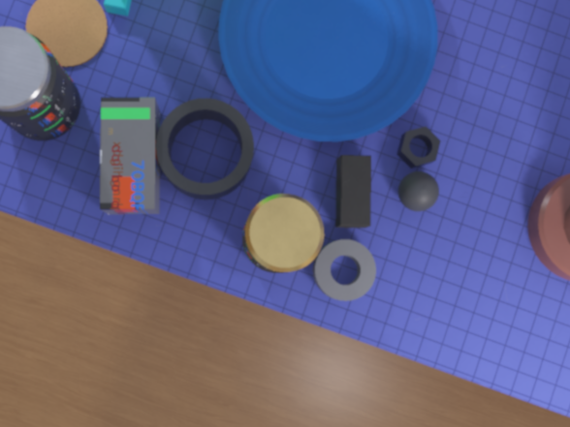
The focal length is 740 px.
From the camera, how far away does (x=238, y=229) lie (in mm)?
790

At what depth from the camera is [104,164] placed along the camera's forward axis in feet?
2.39

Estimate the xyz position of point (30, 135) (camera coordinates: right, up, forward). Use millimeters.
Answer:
(-261, 81, 742)

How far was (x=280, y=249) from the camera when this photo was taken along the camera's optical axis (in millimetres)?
682

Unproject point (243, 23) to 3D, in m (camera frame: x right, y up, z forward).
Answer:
(-0.045, 0.206, 0.798)

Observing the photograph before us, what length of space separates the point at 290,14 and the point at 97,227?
12.35 inches

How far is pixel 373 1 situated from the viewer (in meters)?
0.82

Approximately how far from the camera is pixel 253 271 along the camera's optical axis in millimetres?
787

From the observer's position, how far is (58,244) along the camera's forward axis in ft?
4.59

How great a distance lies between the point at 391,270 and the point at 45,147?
0.40m

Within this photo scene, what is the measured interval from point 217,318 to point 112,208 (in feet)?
2.36

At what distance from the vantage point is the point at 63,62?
0.79 m

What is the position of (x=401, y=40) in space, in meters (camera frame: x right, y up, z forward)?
(0.127, 0.190, 0.815)

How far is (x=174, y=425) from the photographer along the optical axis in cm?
138.8

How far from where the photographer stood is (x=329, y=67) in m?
0.81
